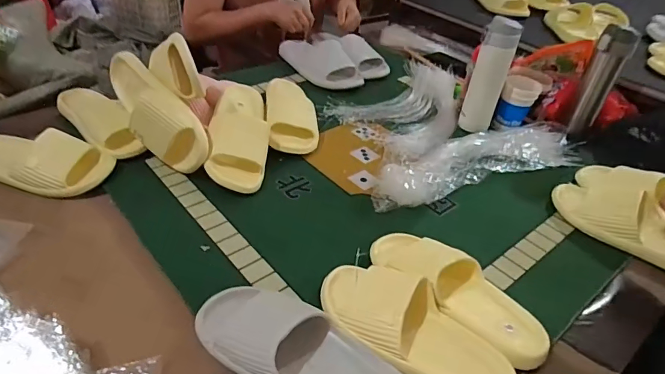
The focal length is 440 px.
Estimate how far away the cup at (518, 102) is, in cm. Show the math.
Edges: (521, 75), (502, 129)
True size across the view ≈ 12.2 cm
Size in the image = √((521 − 502)² + (129 − 75)²) = 57 px
Depth = focal length × true size ÷ size in the image = 440 × 12.2 ÷ 57 = 94.2 cm
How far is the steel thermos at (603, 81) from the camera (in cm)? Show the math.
Edges: (626, 27), (567, 133)
True size across the view ≈ 25.4 cm
Size in the image = √((626 − 567)² + (133 − 27)²) = 121 px
Depth = focal length × true size ÷ size in the image = 440 × 25.4 ÷ 121 = 92.4 cm
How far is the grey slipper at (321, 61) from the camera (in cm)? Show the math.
Edges: (279, 45), (364, 83)
True size across the view ≈ 23.1 cm
Size in the image = √((364 − 279)² + (83 − 45)²) = 93 px
Depth = focal length × true size ÷ size in the image = 440 × 23.1 ÷ 93 = 109.3 cm
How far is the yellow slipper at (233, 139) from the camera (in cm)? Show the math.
Edges: (247, 85), (230, 190)
True size across the view ≈ 19.3 cm
Size in the image = √((247 − 230)² + (190 − 85)²) = 106 px
Depth = focal length × true size ÷ size in the image = 440 × 19.3 ÷ 106 = 80.1 cm
